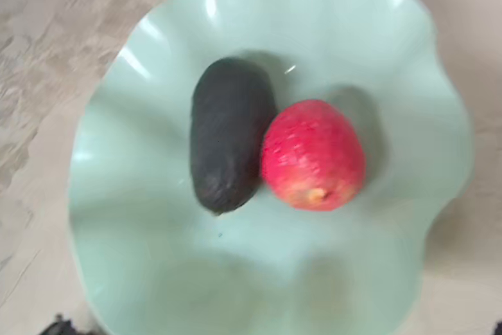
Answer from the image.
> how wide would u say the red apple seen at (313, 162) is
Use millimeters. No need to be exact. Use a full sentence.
Measured across, the red apple seen at (313, 162) comes to 53 millimetres.
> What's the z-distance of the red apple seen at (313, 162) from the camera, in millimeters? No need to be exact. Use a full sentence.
Looking through the camera, the red apple seen at (313, 162) is about 222 millimetres away.
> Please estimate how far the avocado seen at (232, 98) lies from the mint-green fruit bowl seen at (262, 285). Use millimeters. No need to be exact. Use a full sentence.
In the real scene, the avocado seen at (232, 98) and the mint-green fruit bowl seen at (262, 285) are separated by 103 millimetres, point to point.
